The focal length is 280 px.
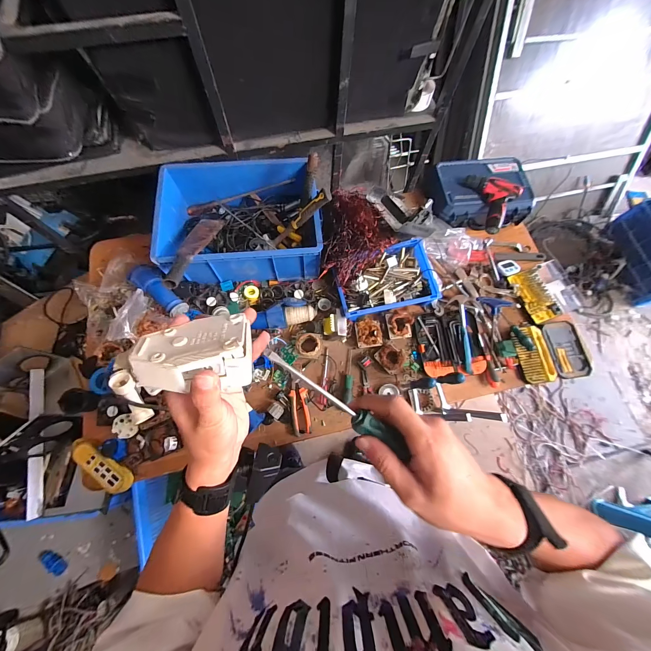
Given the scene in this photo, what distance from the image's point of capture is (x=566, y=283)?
40.48 inches

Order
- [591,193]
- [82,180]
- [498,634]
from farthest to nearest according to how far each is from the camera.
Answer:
[591,193], [82,180], [498,634]

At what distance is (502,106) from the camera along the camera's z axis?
1.486 m

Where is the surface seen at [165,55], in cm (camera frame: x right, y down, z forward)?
(-39.4, -66.4, 68.5)

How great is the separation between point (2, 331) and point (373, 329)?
1.550 meters

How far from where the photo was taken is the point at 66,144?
75.7cm

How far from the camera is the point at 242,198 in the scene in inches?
41.04

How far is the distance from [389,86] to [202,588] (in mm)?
1248

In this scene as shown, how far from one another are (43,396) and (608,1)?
3.138m

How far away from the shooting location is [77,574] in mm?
1211

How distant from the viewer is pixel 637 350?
6.528 feet

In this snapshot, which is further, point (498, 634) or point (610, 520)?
point (610, 520)

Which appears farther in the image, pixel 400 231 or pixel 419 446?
pixel 400 231

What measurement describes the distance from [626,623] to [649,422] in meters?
2.550

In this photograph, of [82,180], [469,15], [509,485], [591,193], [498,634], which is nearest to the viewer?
[498,634]

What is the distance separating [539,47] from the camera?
4.688 feet

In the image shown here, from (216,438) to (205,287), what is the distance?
29.28 inches

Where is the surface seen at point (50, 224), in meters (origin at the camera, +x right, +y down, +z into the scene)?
(-1.261, -0.466, 1.278)

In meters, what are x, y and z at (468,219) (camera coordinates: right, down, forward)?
(0.523, -0.388, 1.016)

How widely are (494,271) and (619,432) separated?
66.28 inches

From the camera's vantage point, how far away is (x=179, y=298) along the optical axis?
86.9cm

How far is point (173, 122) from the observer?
82.9 centimetres

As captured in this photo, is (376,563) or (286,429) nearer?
(376,563)
